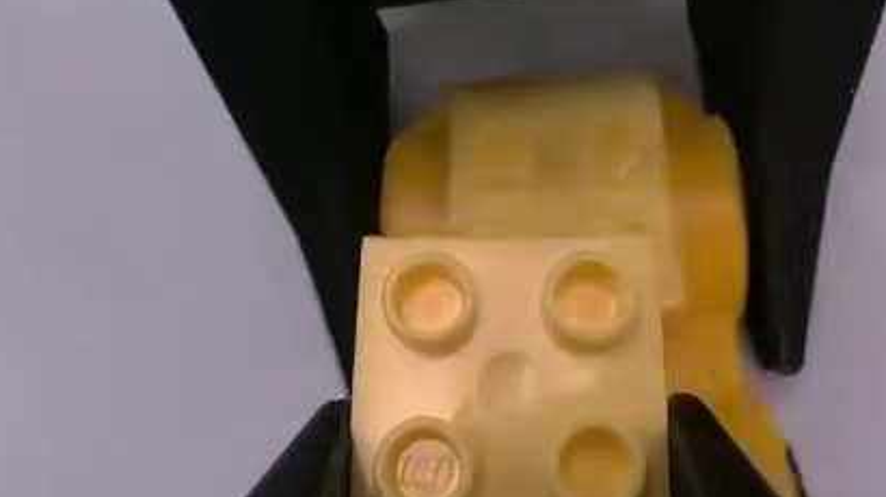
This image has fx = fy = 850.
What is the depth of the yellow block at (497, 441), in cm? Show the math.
Real size ≈ 3.1 cm
Opposite edges: (355, 441), (664, 441)
Apparent size = 664 − 355 = 309 px
Distance from the camera = focal length × real size / apparent size = 850 × 3.1 / 309 = 8.5 cm
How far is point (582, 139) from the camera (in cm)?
11.8
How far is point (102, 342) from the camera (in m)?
0.154
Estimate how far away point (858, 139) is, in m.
0.163
